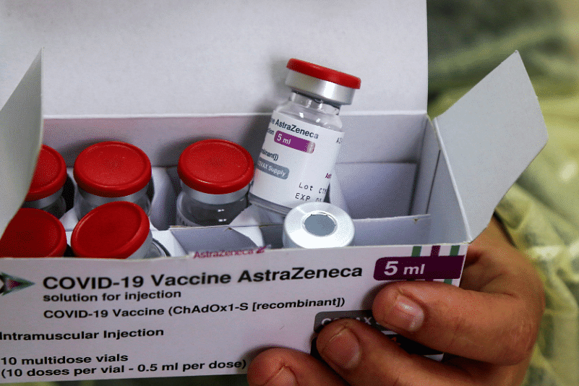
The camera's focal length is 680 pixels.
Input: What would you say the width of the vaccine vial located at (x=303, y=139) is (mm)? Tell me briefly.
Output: 21 millimeters wide.
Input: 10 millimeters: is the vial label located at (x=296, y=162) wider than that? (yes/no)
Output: yes
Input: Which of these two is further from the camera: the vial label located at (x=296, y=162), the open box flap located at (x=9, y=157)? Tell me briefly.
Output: It would be the vial label.
